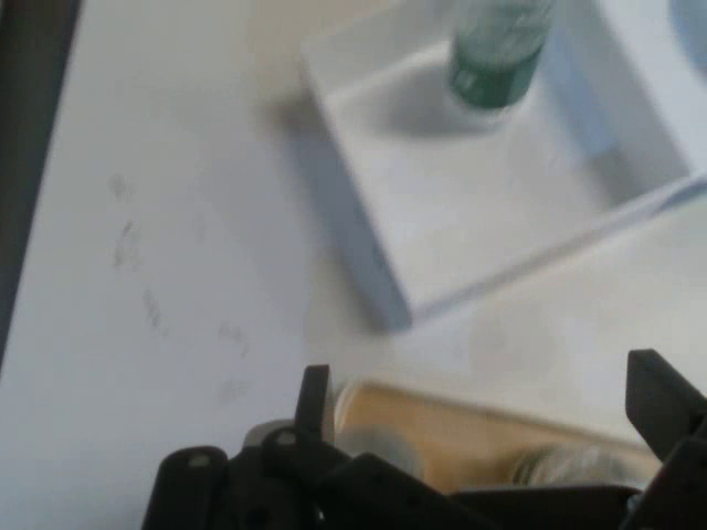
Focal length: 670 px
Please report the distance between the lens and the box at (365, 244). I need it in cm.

49.7 centimetres

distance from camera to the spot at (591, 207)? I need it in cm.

49.0 centimetres

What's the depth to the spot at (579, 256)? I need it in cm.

48.3 centimetres

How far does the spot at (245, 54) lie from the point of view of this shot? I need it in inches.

21.2 inches

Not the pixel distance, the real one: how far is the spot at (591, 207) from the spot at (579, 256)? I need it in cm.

3.9 centimetres

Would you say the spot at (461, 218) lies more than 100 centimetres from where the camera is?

no

